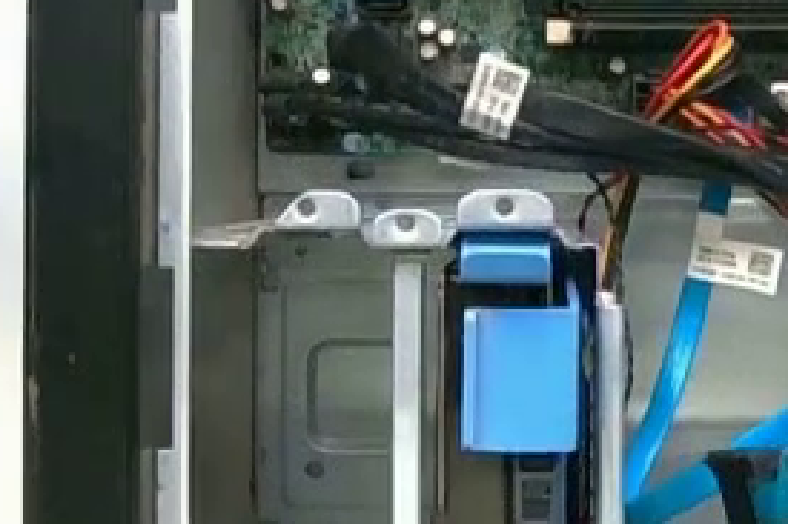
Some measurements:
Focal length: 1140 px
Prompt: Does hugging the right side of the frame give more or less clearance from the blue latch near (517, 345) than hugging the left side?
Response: less

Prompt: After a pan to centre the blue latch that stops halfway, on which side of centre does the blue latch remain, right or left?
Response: right

